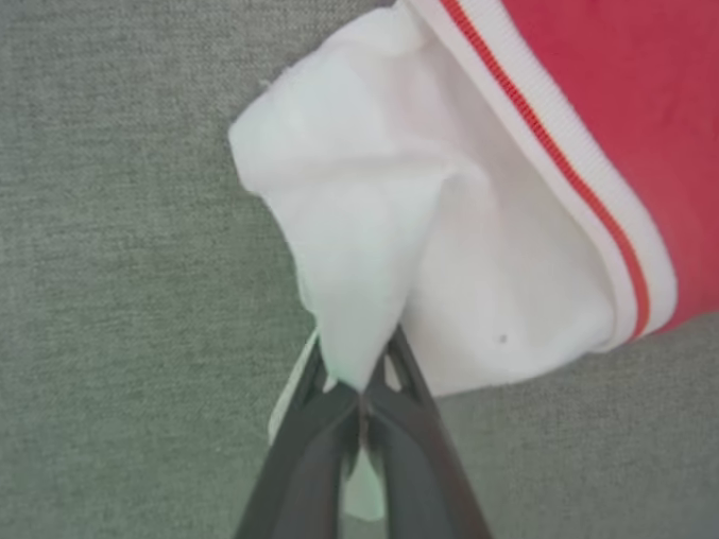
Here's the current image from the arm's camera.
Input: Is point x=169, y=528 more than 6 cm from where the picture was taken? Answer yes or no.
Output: yes
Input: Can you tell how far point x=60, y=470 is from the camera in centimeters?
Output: 13.2 cm
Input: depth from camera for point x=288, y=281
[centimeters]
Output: 13.1 cm
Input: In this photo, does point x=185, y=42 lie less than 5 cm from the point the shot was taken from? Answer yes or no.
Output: no
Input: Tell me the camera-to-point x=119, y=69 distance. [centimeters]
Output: 12.3 cm
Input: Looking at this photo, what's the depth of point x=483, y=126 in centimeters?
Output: 12.3 cm
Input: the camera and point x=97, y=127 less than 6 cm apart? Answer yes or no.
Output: no
